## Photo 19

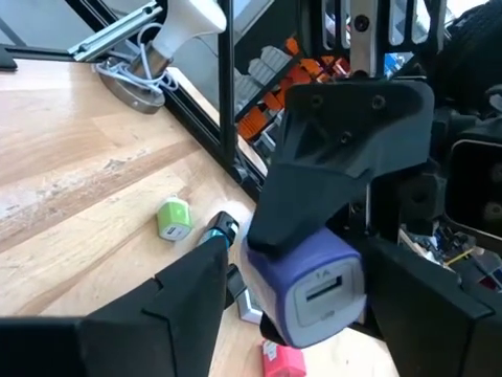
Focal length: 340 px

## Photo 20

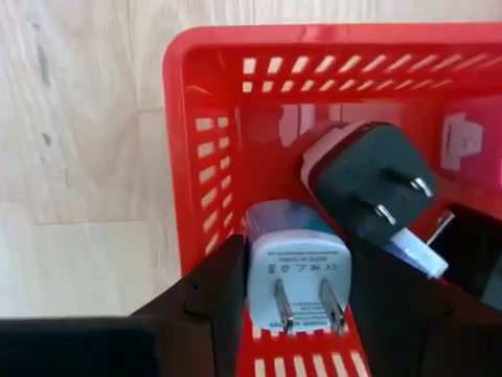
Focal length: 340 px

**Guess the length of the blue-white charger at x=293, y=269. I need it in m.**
0.039 meters

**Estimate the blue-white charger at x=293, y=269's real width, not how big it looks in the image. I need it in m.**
0.028 meters

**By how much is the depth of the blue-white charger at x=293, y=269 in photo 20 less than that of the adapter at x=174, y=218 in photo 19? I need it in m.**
0.255 meters

